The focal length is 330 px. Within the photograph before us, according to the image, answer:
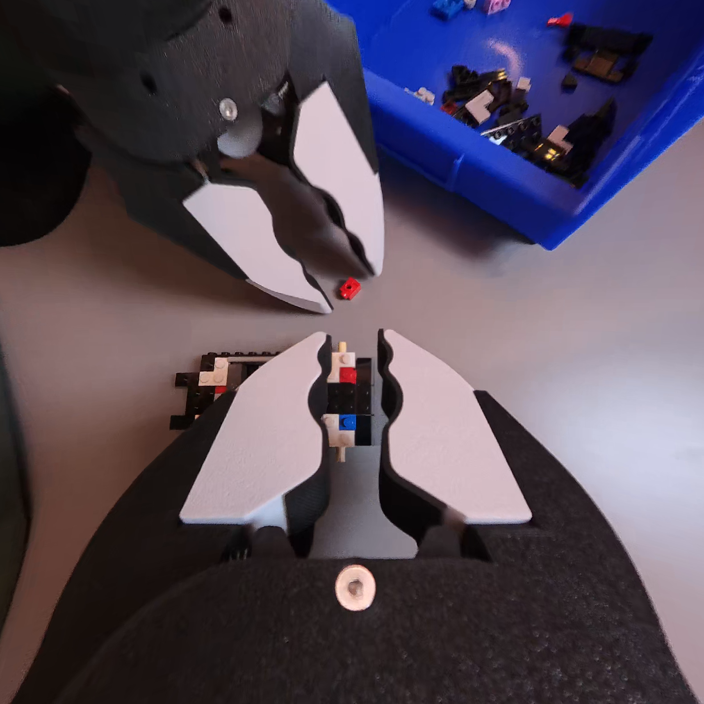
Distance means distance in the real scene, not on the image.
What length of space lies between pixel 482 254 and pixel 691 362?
124 millimetres

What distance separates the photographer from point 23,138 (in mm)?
233

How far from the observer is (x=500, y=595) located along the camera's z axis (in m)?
0.05

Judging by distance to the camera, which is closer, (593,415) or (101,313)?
(593,415)

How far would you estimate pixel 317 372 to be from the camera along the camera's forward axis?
0.10m

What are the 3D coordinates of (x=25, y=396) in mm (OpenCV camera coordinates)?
(-203, 28, 208)

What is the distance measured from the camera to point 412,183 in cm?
21.6

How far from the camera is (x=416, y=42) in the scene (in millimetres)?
239

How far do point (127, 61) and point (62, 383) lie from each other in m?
0.19

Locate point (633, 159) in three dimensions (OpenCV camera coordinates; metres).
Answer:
(0.107, -0.073, 0.125)

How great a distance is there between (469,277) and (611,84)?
0.16 m

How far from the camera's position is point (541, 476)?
0.07 meters

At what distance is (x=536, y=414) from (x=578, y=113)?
0.20m

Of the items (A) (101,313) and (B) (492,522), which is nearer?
(B) (492,522)

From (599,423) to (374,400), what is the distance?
119 mm

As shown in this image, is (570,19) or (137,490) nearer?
(137,490)

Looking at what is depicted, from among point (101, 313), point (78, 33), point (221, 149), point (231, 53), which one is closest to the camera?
point (78, 33)

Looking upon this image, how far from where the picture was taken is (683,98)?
0.12 m

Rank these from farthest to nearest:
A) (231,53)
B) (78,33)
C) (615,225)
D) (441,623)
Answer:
1. (615,225)
2. (231,53)
3. (78,33)
4. (441,623)

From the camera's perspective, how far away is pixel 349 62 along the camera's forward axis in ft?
0.40

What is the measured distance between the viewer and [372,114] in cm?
17.8

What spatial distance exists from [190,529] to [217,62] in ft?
0.43

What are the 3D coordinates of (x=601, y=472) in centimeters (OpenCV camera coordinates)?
(12.8, 6.2, 16.6)
